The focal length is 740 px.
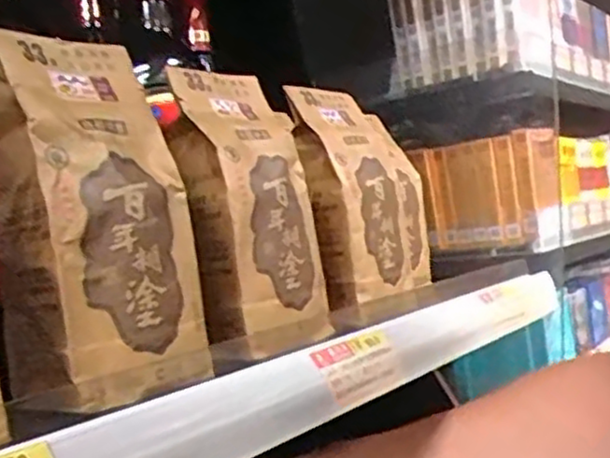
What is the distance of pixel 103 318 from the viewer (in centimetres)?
28.3

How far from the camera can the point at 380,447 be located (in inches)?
17.79

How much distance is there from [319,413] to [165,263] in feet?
0.314

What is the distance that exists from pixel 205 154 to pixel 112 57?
71 millimetres

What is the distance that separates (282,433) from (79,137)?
0.145 m

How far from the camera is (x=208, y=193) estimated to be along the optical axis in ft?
1.197

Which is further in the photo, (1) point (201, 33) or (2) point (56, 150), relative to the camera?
(1) point (201, 33)

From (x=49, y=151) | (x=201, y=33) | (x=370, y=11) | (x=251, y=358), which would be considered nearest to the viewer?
(x=49, y=151)

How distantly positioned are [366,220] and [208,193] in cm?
12.2

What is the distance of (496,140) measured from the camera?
0.639 m

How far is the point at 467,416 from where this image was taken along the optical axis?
442mm

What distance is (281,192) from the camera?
1.258 feet

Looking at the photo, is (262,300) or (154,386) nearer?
(154,386)

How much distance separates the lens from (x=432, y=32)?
65.4 centimetres

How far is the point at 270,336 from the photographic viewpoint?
37.0 cm

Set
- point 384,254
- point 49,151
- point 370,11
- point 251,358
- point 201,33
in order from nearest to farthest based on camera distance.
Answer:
point 49,151 → point 251,358 → point 384,254 → point 201,33 → point 370,11

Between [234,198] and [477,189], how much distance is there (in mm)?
348

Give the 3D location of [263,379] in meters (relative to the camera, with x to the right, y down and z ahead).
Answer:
(-0.017, 0.064, 0.314)

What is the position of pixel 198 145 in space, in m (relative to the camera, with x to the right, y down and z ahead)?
(-0.055, -0.043, 0.383)

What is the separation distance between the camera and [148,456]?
252 mm

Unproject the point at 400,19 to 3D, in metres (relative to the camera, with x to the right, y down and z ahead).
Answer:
(0.085, -0.188, 0.669)

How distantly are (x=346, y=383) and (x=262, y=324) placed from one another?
0.163 feet
